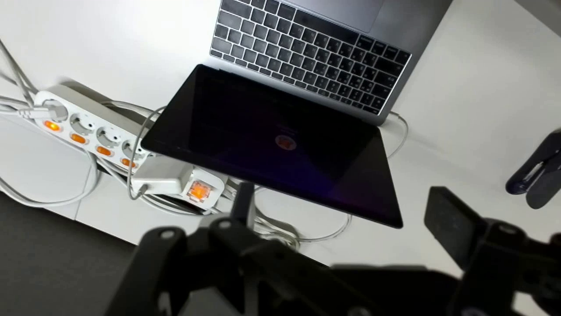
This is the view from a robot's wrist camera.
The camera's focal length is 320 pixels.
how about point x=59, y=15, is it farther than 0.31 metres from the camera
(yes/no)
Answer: Yes
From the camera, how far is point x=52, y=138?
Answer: About 57.5 centimetres
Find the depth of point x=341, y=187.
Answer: About 38.4 centimetres
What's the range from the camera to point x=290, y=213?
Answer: About 63.6 centimetres
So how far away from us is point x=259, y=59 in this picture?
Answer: About 47.8 centimetres
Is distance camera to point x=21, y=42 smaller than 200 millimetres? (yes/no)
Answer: No
